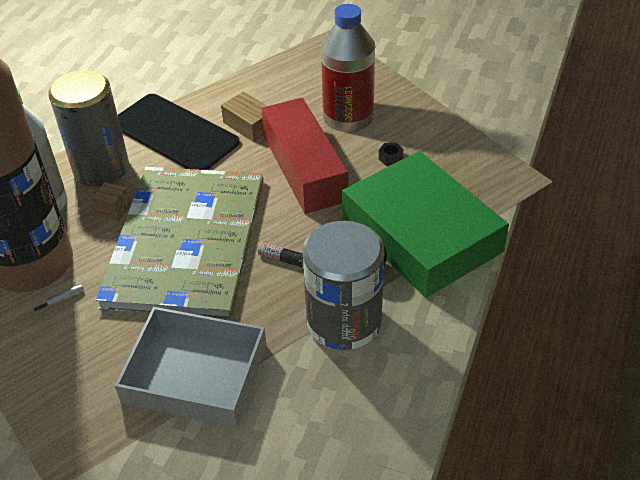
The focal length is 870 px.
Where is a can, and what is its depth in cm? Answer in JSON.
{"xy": [343, 284], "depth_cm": 76.1}
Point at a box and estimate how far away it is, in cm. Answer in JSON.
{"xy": [426, 222], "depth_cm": 89.1}
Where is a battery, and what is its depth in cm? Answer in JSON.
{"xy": [280, 254], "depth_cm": 90.8}
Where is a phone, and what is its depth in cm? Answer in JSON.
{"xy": [176, 132], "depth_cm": 105.8}
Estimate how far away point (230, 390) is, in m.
0.805
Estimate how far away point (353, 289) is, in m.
0.767
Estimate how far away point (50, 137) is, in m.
1.071
